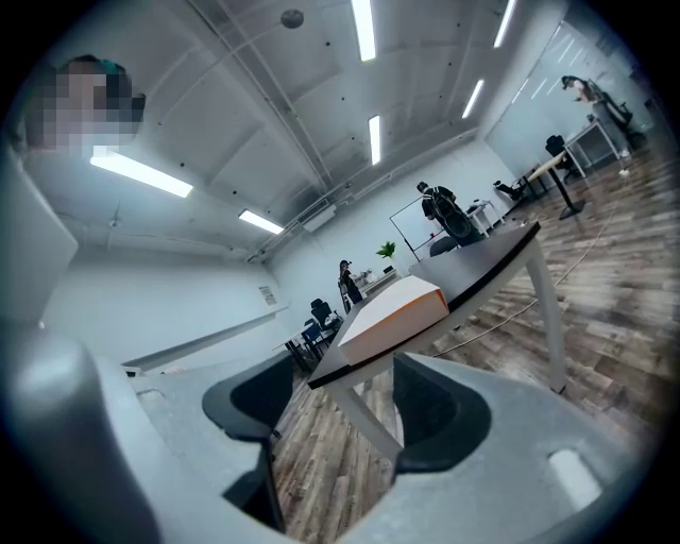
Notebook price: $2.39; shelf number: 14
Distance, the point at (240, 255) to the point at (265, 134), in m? 2.97 m
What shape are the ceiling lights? Long, thin rectangles
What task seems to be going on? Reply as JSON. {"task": "reaching a gripper toward a box on a table"}
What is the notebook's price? $2.39
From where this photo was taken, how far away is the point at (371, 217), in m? 4.42 m
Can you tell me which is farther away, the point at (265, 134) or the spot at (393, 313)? The point at (265, 134)
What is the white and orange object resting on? It is resting on the dark-topped table.
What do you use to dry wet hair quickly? A hair dryer
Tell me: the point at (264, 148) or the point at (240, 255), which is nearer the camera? The point at (264, 148)
